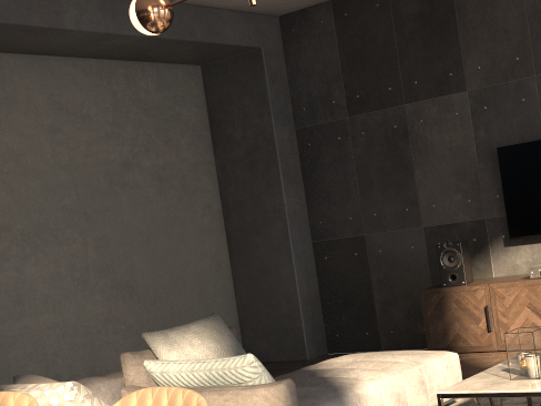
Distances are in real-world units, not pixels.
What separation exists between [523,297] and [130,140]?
3.49 metres

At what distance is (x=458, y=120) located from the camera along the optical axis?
775 centimetres

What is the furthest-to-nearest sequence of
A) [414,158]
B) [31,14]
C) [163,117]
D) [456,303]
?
[163,117], [414,158], [456,303], [31,14]

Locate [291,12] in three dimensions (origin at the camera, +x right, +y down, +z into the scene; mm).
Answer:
(187, -1676, 8737)

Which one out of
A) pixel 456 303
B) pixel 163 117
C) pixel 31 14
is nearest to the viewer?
pixel 31 14

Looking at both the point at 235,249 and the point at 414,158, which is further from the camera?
the point at 235,249

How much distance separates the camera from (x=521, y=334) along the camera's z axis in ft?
14.5

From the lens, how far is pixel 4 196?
729 centimetres

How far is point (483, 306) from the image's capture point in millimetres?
7135

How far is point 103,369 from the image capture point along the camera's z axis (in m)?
7.74

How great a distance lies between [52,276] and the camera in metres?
7.50

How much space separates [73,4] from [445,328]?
3.59 m

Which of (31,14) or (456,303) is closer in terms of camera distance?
(31,14)

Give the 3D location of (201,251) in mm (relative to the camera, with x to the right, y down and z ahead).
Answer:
(-610, 431, 8749)

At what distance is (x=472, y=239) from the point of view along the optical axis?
7.74 metres

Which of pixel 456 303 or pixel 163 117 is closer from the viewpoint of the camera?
pixel 456 303

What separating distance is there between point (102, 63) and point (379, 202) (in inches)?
101

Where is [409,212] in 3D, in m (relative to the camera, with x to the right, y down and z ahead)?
(1.16, 0.08, 8.10)

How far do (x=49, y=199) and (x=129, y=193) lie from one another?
803mm

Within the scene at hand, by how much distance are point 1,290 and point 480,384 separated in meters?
3.95

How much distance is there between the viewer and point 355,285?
27.9 feet

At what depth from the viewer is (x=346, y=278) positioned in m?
8.56

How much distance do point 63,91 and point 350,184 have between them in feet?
8.16
